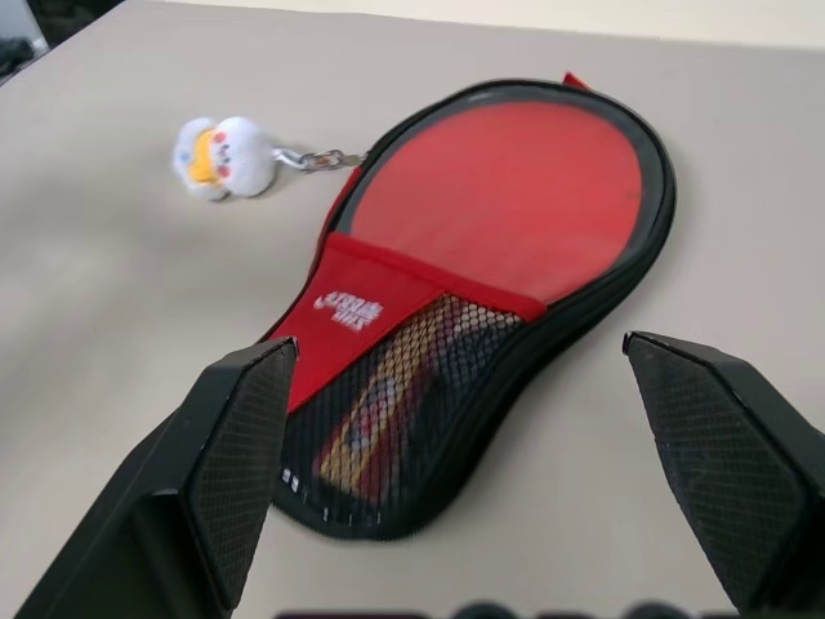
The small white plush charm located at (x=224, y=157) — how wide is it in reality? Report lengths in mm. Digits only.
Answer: 66
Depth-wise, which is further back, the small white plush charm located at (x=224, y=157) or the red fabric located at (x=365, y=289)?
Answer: small white plush charm
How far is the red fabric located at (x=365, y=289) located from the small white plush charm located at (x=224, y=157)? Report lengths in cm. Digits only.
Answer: 14.5
